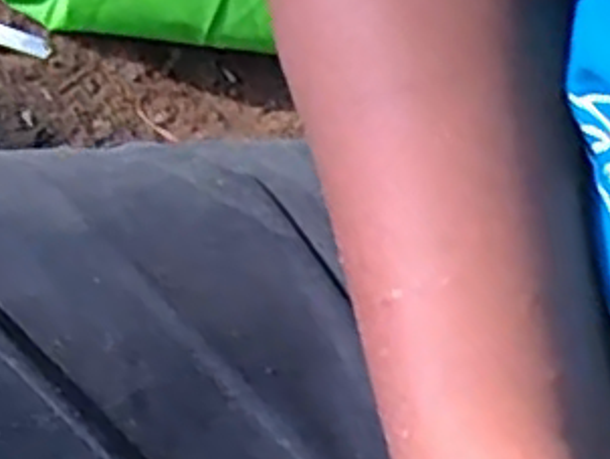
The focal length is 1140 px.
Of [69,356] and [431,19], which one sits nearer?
[431,19]

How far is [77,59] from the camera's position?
68.1 cm

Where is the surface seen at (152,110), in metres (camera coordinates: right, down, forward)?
(-0.089, -0.070, 0.661)

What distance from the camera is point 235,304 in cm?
36.7

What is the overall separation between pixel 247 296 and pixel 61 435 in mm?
75

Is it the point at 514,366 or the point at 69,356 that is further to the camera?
the point at 69,356

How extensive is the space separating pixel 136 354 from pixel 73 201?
6.0cm

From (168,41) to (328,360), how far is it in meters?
0.34

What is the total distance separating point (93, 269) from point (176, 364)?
0.04 m

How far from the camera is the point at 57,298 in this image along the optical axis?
14.30 inches

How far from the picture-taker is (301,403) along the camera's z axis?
36.1 cm

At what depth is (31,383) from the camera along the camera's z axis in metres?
0.35

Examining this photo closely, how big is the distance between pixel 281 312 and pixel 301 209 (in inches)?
2.03

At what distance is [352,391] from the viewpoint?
1.192ft

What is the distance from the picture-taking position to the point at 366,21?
11.80 inches

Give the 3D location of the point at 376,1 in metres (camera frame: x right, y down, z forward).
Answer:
(0.018, -0.059, 0.299)

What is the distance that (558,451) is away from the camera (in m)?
0.25

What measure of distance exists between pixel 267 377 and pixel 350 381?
0.03 meters

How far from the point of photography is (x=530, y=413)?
0.26 metres

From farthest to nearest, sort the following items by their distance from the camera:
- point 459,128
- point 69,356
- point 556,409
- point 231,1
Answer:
point 231,1, point 69,356, point 459,128, point 556,409

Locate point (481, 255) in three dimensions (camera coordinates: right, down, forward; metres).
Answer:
(0.041, 0.006, 0.272)

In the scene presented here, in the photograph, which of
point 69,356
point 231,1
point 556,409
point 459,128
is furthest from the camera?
point 231,1

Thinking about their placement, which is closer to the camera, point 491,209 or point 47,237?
point 491,209
